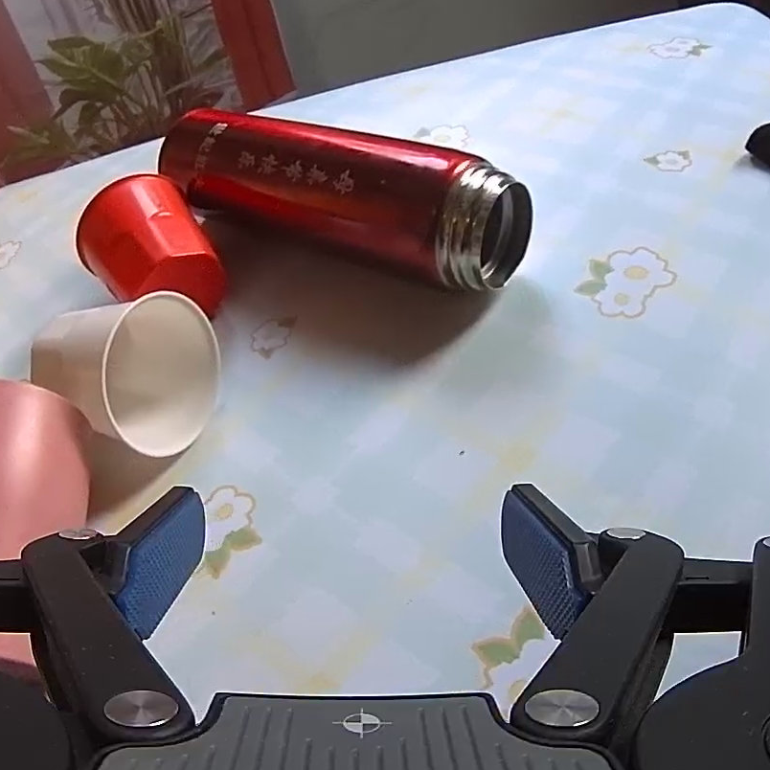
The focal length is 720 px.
[INFO] the red flask est. width: 5.3 centimetres
[INFO] width across the white cup @ (138, 369): 7.2 centimetres
[INFO] the white cup @ (138, 369) camera distance: 27.7 centimetres
[INFO] Euclidean the red cup @ (144, 243)–the white cup @ (138, 369): 7.0 centimetres
[INFO] farther of the red flask and the pink cup @ (5, 455): The red flask
